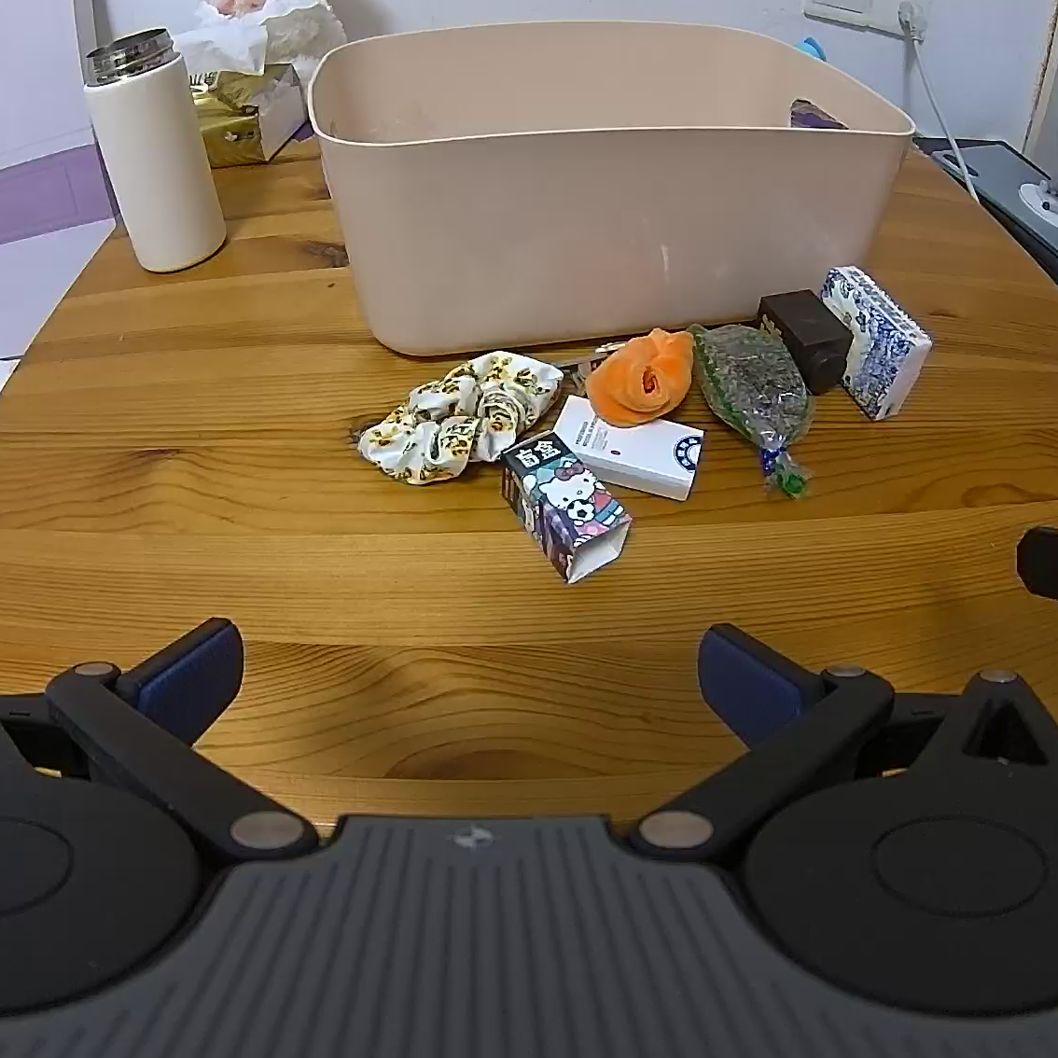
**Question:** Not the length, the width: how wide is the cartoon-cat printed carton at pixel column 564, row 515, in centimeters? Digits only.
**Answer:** 3.2

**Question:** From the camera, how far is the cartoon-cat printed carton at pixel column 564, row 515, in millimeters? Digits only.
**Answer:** 237

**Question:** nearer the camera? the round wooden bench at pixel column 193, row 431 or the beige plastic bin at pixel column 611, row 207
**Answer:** beige plastic bin

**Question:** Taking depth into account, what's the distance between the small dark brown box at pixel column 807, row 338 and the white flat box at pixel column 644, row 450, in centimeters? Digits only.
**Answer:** 10.1

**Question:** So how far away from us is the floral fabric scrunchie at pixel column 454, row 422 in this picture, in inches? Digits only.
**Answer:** 10.8

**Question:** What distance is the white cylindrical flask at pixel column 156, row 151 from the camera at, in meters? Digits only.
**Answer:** 0.350

